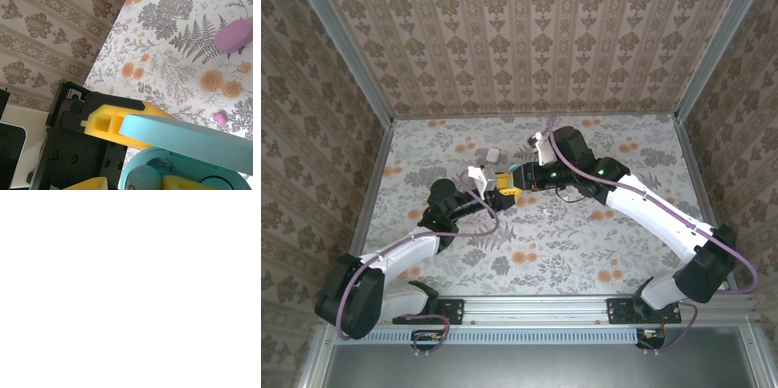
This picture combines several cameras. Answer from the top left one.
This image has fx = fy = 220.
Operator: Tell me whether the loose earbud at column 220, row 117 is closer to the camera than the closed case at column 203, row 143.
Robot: no
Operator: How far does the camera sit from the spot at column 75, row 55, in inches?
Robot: I'd estimate 26.8 in.
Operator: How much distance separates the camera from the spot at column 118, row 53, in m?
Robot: Looks like 0.579 m.
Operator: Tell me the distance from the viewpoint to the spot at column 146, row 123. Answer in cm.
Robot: 6.9 cm from the camera.
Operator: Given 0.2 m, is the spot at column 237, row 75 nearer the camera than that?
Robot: no
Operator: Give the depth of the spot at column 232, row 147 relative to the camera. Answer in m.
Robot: Maybe 0.058 m.
